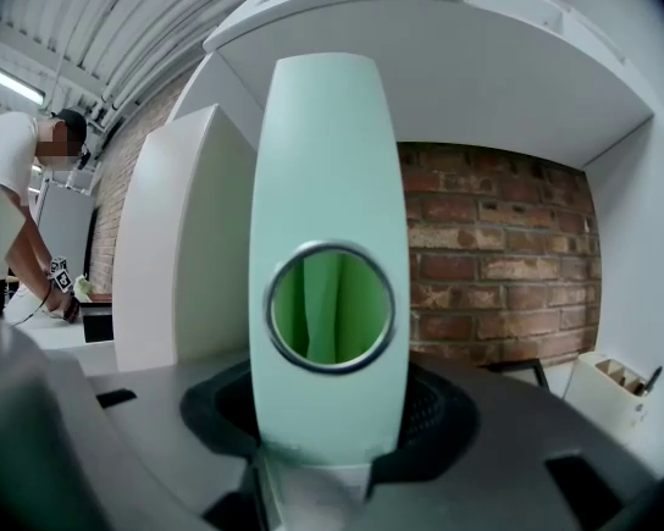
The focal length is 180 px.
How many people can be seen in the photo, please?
One person.
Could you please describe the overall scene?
A tall mint green object with a metal-rimmed round opening stands in the center, in front of white panels and a brick wall. On the left, a person in a white top and dark cap leans over a white surface, under a ceiling with exposed pipes and a light. On the right, a pale container with compartments sits near a white wall.
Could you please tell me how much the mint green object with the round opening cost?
Sorry, the photo can't show its price.
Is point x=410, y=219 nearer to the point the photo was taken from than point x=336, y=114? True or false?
False.
